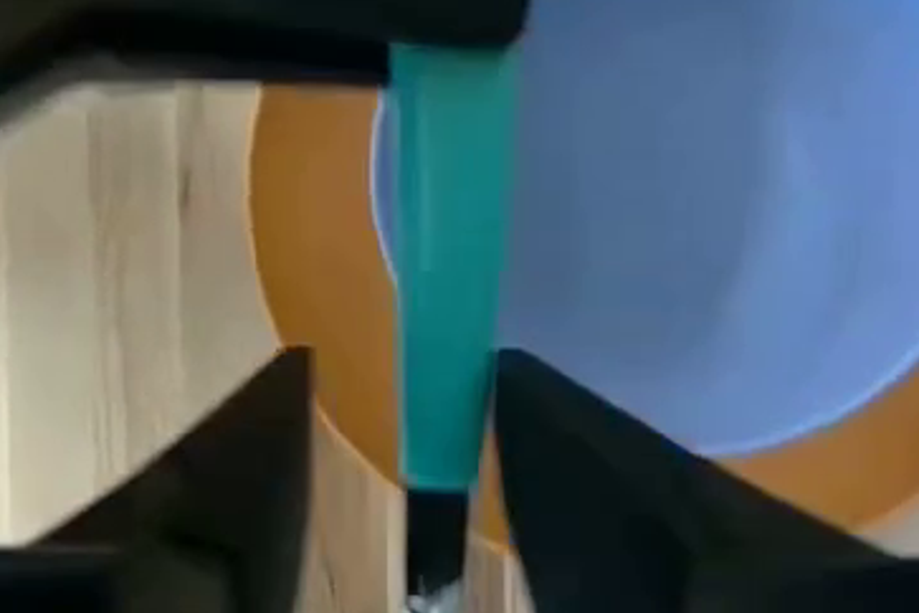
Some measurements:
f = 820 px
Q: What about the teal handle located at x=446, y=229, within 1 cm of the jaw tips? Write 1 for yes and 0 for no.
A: 0
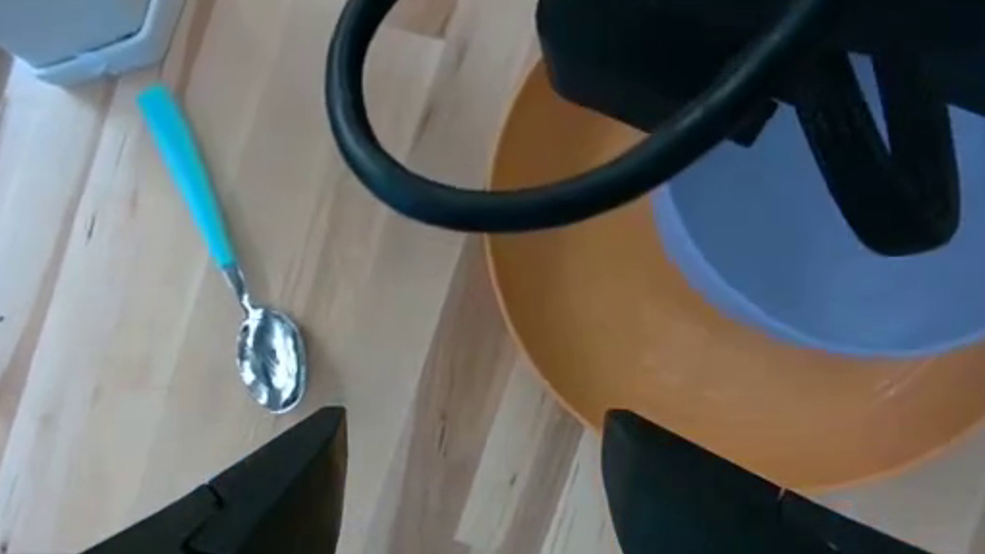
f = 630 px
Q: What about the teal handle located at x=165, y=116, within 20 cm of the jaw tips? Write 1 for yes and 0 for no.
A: 0
